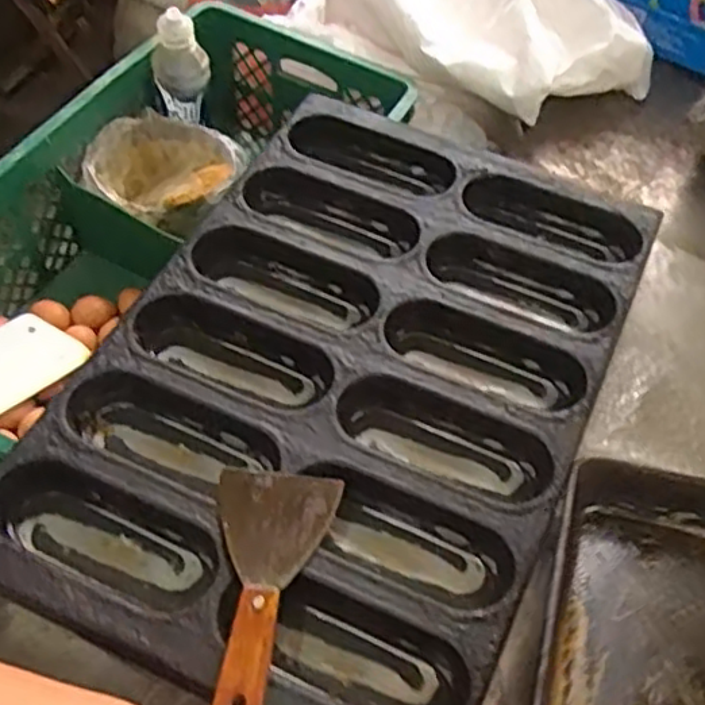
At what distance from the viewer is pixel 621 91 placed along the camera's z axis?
3.402 ft

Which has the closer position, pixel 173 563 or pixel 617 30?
pixel 173 563

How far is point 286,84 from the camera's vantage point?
1.135m

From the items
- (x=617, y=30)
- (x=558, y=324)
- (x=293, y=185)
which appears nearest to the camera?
(x=558, y=324)

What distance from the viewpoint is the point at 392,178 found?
0.871 meters

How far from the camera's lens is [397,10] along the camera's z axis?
1.032m

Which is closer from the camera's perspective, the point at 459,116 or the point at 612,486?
the point at 612,486

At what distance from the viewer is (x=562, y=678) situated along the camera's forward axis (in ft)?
1.731

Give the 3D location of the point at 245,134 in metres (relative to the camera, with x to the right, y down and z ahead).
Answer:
(-0.156, -0.316, 1.203)

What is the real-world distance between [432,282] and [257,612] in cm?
35.3

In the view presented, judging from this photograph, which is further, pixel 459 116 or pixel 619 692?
pixel 459 116

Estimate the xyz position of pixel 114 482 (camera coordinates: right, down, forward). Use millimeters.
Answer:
(-184, 102, 614)

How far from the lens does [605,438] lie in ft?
2.290

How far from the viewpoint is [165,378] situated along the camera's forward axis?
2.214 feet

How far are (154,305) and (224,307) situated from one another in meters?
0.063

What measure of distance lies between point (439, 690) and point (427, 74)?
0.757 metres

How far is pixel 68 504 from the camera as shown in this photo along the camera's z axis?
0.633m

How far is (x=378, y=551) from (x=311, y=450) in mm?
97

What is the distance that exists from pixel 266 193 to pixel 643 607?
1.766ft

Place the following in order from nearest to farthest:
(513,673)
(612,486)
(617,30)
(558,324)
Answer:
(513,673), (612,486), (558,324), (617,30)

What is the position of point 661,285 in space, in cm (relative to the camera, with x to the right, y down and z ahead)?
(32.1, -6.8, 82.8)

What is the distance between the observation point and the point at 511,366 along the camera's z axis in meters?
0.725

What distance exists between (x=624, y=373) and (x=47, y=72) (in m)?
1.737
